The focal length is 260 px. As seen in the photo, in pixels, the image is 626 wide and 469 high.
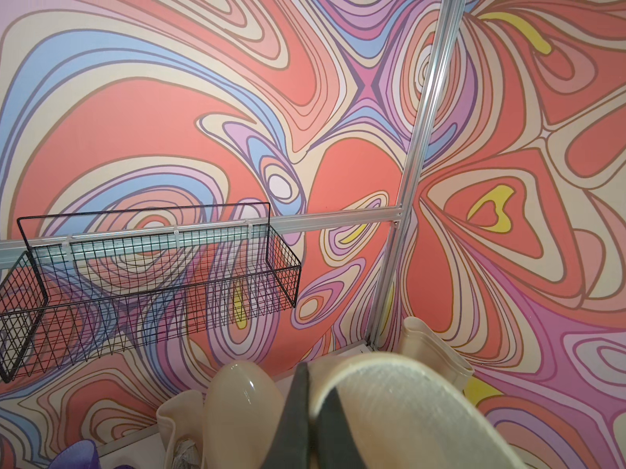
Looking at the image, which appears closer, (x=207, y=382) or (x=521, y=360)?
(x=521, y=360)

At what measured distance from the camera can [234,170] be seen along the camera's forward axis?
519mm

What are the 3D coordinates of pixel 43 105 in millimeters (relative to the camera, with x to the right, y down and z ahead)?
(-371, -167, 354)

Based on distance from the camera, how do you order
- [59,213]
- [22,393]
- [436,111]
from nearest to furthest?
[59,213]
[22,393]
[436,111]

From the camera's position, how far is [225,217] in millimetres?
545

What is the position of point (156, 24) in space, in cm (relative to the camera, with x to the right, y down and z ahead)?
(-23.3, -29.3, 38.2)

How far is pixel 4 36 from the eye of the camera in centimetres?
31.6

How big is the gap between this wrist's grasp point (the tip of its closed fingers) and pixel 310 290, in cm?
65.5

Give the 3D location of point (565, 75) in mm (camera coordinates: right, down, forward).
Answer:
(426, -252, 443)

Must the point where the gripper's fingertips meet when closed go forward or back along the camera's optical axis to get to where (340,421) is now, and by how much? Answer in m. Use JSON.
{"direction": "back", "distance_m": 0.027}

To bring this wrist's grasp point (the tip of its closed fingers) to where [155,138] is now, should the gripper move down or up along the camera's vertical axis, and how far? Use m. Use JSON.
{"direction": "up", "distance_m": 0.199}

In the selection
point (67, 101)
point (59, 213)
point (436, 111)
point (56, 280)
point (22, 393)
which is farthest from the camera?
point (436, 111)

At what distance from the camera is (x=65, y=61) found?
0.350 metres

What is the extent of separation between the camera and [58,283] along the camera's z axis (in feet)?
1.440

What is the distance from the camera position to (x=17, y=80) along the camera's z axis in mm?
334

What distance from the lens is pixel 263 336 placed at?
0.715 meters

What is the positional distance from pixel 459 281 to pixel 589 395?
0.272m

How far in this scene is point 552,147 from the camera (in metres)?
0.470

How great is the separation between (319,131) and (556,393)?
671mm

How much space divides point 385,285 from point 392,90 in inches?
21.11

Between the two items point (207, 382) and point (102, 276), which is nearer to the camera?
point (102, 276)

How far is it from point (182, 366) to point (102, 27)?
619 millimetres

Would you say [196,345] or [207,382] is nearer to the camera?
[196,345]

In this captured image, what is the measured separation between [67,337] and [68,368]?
0.215 ft

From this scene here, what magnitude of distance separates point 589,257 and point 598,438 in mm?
295

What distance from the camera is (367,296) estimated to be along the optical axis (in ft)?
2.888

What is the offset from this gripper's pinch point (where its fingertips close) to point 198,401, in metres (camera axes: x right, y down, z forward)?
(-0.172, 0.187, 0.301)
